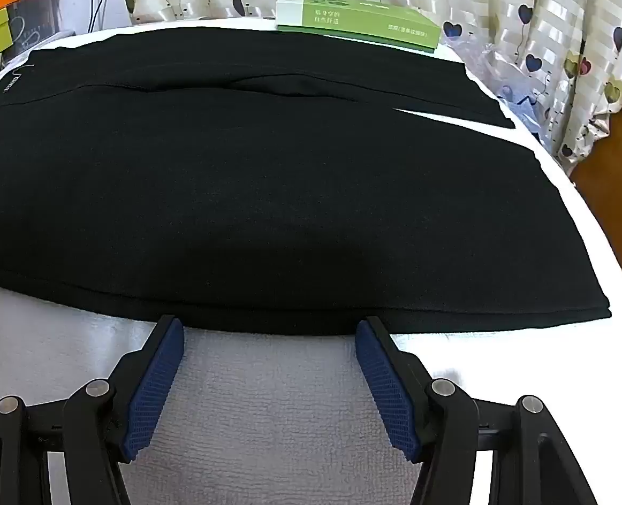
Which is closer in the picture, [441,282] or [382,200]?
[441,282]

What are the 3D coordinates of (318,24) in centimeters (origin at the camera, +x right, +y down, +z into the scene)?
(2.0, -30.7, 37.0)

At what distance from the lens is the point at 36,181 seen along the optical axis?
0.469 ft

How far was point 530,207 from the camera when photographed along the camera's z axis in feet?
0.588

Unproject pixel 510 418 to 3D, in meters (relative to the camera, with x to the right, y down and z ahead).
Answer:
(0.055, 0.044, 0.068)

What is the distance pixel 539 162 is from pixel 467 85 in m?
0.136

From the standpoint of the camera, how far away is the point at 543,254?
15.5cm

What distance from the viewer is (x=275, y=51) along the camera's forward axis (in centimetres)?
27.6

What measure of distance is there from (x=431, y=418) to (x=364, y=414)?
0.038 meters

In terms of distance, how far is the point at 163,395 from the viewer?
8.5 centimetres

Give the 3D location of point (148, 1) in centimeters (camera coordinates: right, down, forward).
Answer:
(-28.3, -46.5, 41.8)

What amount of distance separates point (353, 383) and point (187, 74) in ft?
0.821

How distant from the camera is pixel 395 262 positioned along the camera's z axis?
0.139 metres

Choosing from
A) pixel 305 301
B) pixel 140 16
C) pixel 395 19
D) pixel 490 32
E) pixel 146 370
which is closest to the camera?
pixel 146 370

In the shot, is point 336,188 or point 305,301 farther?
point 336,188

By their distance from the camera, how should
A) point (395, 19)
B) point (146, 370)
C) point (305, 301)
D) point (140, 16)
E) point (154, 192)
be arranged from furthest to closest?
1. point (140, 16)
2. point (395, 19)
3. point (154, 192)
4. point (305, 301)
5. point (146, 370)

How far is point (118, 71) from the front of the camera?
23.1 centimetres

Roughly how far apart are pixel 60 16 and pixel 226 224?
88.8 cm

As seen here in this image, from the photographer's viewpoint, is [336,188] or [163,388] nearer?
[163,388]

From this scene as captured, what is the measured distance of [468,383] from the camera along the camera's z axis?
11.3 cm

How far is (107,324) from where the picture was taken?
0.355 ft

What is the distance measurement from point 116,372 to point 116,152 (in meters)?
0.145

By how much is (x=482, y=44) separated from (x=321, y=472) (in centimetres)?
75.7
